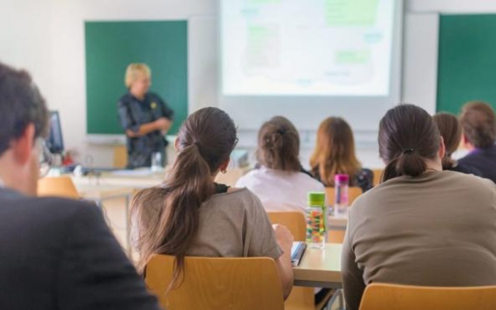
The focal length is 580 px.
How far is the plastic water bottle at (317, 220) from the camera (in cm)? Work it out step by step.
Opposite edges: (317, 191), (316, 247)
True span ≈ 22.9 cm
Span in the image = sqrt((317 - 316)^2 + (247 - 191)^2) = 56 px
Distance = focal length * true span / span in the image = 580 * 22.9 / 56 = 237.2 cm
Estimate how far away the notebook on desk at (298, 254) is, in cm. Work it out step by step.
Opposite edges: (302, 241), (293, 266)
True span ≈ 9.9 cm
Span in the image = sqrt((302 - 293)^2 + (266 - 241)^2) = 27 px
Distance = focal length * true span / span in the image = 580 * 9.9 / 27 = 212.7 cm
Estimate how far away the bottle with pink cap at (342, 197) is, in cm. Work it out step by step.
Opposite edges: (342, 173), (341, 215)
True span ≈ 22.8 cm
Span in the image = sqrt((342 - 341)^2 + (215 - 173)^2) = 42 px
Distance = focal length * true span / span in the image = 580 * 22.8 / 42 = 314.9 cm
